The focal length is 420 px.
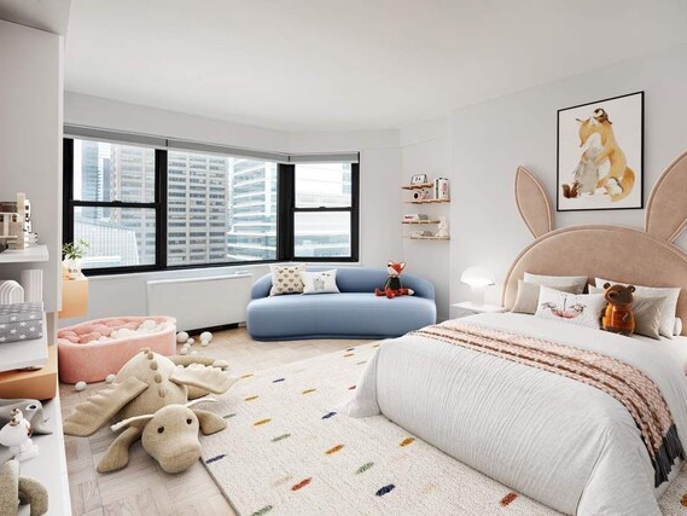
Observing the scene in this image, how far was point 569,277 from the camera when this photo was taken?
11.5 ft

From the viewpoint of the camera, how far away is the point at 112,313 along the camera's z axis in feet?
14.9

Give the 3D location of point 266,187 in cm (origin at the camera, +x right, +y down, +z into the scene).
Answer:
(-104, -95, 579)

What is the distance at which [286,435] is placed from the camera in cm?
251

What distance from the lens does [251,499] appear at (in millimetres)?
1942

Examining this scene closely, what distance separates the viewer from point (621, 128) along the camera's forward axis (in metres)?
3.36

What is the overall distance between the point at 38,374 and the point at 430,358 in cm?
209

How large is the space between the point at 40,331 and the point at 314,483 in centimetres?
137

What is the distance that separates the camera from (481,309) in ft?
13.4

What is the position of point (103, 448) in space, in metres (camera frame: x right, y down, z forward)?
(-1.34, 1.07, 2.42)

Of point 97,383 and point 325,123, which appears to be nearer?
point 97,383

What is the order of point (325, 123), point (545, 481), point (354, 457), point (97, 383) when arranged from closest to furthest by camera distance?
point (545, 481)
point (354, 457)
point (97, 383)
point (325, 123)

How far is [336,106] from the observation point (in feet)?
15.2

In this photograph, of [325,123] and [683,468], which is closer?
[683,468]

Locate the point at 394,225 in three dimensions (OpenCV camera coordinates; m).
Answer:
(0.68, -0.44, 5.65)

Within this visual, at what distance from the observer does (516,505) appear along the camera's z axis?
1833 millimetres

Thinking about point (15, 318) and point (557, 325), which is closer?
point (15, 318)

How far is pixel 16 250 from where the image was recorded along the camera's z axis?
1.62m

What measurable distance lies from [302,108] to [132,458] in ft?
12.0

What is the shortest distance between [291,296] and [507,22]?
3.34 metres

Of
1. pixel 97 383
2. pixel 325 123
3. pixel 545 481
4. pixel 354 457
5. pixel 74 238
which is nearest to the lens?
pixel 545 481

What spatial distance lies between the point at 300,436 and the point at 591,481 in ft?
4.95

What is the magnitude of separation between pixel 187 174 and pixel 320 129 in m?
1.78
